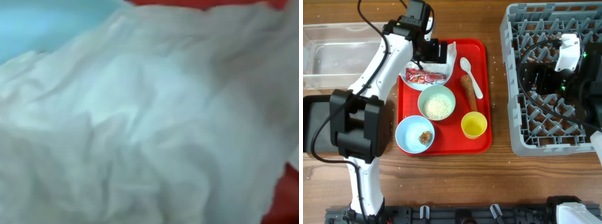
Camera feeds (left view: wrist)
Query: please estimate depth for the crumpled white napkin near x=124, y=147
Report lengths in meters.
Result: About 0.157 m.
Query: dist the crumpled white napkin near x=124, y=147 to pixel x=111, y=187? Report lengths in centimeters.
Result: About 1.8 cm.
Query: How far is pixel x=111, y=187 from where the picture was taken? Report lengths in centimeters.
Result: About 15.5 cm.
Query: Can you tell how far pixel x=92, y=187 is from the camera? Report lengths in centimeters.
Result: About 15.4 cm.
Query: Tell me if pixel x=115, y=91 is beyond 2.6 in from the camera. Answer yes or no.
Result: Yes.
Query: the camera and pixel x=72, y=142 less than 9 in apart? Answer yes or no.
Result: Yes.
